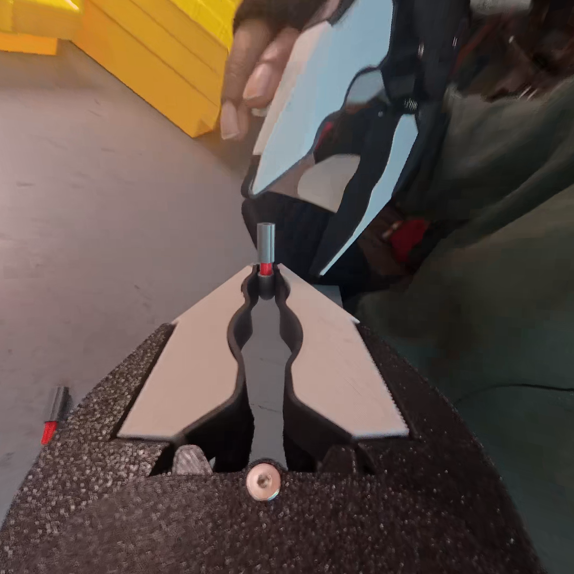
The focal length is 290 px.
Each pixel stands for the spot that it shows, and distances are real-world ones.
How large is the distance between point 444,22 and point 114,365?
0.817 ft

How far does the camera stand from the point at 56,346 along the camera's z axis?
0.147m

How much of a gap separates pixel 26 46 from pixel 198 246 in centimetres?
24.1

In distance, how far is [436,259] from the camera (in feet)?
1.001

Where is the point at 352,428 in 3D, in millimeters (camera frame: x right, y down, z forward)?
(14, 32, 65)

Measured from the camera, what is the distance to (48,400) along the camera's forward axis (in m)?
0.130

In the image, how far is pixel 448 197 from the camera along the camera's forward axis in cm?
33.8

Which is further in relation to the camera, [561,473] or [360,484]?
[561,473]

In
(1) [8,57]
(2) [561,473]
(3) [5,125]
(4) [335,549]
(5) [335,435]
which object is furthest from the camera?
(1) [8,57]

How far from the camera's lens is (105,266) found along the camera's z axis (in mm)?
191

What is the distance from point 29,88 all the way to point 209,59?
6.40 inches

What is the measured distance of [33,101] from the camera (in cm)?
23.8

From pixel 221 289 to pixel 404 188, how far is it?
1.027ft

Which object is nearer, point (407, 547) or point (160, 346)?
point (407, 547)

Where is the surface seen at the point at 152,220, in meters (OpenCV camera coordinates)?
(-0.113, -0.054, 0.240)

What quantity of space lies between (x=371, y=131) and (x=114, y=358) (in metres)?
0.191

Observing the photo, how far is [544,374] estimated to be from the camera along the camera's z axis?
18.8 centimetres

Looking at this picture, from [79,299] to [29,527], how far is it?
0.151 metres

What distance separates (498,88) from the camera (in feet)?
11.535

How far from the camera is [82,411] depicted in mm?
65

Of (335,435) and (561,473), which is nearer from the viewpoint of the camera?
(335,435)

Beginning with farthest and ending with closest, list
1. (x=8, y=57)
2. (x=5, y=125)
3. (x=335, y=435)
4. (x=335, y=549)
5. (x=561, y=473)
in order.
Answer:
(x=8, y=57) → (x=5, y=125) → (x=561, y=473) → (x=335, y=435) → (x=335, y=549)

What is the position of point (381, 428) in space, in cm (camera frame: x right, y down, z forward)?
(2.1, 3.2, 6.5)
